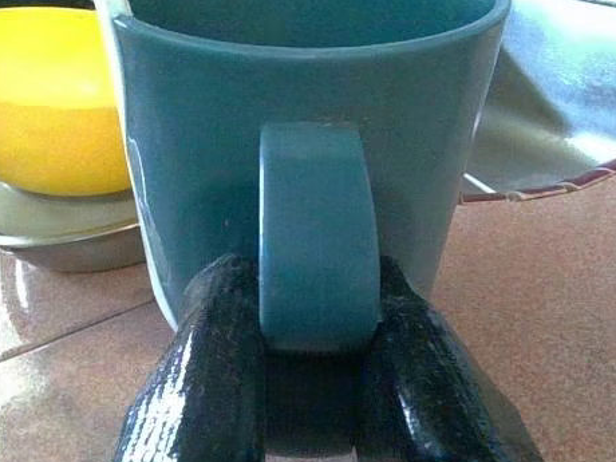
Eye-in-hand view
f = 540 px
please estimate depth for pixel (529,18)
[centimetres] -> 51.5 cm
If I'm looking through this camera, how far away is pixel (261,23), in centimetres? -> 15.0 cm
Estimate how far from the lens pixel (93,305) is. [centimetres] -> 19.2 cm
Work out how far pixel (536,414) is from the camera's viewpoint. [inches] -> 5.3 in
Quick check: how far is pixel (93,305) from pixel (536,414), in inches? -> 5.8 in
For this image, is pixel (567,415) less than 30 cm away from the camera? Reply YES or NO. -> YES
